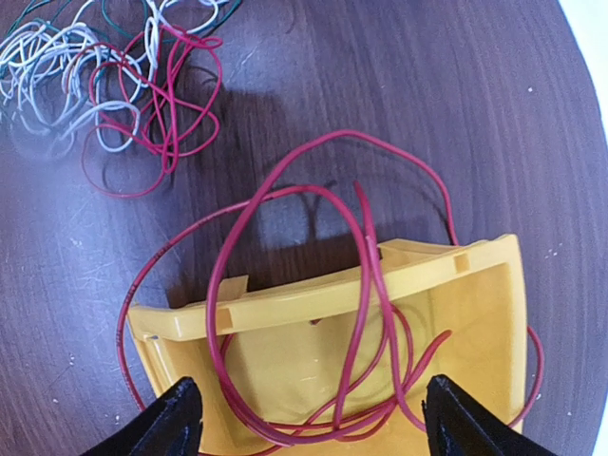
Input: Determine the left-right offset of the yellow bin at 465,290 from the fingertips.
a: 0.08 m to the left
b: 0.08 m to the right
Output: b
Input: the depth at the yellow bin at 465,290?
a: 0.03 m
b: 0.15 m
c: 0.07 m
Output: b
